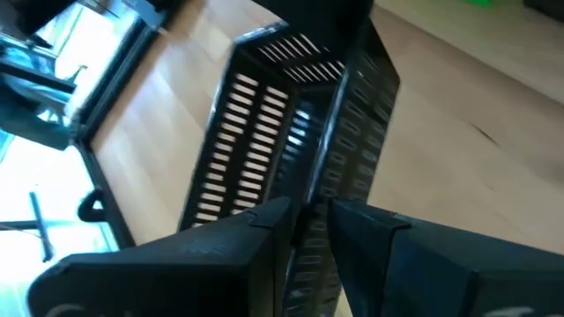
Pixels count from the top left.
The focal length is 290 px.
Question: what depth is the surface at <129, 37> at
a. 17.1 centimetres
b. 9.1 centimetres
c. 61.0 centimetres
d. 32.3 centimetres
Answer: c

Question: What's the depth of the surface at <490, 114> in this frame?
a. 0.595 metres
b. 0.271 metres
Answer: b

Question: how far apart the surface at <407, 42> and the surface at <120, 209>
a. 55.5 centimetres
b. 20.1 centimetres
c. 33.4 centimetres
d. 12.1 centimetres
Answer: a

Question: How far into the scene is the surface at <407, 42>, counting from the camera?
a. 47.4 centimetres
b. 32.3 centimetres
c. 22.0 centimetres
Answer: b

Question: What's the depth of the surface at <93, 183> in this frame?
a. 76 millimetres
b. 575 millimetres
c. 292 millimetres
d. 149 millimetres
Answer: b

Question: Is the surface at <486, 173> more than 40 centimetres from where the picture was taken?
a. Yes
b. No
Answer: b

